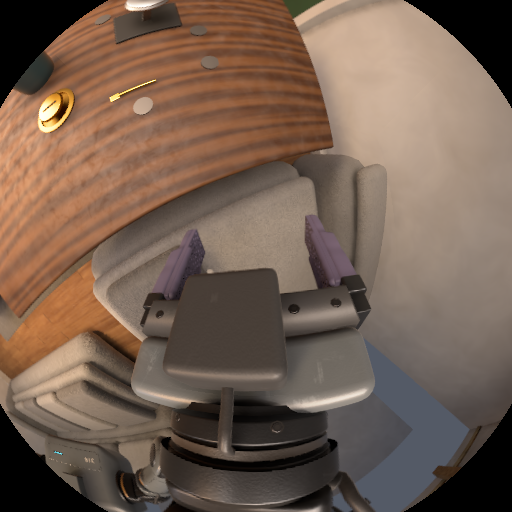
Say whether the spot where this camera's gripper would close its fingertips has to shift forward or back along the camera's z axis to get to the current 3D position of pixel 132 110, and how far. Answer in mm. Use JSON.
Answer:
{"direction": "forward", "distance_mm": 81}

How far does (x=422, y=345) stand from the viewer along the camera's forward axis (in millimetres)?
1070

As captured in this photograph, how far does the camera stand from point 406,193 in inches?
33.56

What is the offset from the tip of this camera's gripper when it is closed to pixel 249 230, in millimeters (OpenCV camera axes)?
(-28, -107, 717)

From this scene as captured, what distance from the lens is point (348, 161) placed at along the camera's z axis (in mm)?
864

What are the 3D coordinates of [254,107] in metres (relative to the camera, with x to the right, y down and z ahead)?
(-0.004, -0.402, 0.365)

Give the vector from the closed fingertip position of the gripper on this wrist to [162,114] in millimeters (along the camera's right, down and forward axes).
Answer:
(-212, -308, 122)

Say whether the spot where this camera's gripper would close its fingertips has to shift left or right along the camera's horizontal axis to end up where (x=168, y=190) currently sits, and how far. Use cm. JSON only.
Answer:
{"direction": "left", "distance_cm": 20.6}

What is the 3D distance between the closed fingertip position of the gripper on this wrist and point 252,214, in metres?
0.711

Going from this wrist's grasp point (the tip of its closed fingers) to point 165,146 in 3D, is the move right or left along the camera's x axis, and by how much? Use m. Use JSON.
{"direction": "left", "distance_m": 0.206}

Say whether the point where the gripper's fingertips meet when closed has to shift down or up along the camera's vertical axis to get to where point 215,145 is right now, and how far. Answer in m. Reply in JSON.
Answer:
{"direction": "up", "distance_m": 0.255}

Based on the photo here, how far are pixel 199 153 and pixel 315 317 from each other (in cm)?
43.8

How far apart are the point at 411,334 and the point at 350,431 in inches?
120.26

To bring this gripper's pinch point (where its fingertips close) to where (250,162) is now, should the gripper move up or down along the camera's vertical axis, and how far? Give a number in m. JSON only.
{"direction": "up", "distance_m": 0.234}

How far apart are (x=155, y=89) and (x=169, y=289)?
46.9 cm

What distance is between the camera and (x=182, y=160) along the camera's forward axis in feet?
1.169

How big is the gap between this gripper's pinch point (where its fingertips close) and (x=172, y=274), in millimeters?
77

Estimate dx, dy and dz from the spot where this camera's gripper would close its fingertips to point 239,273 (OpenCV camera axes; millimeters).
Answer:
(-1, 25, -101)

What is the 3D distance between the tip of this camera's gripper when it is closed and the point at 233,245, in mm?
719

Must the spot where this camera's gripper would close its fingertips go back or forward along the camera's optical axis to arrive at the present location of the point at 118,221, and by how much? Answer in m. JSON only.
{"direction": "forward", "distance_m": 0.180}
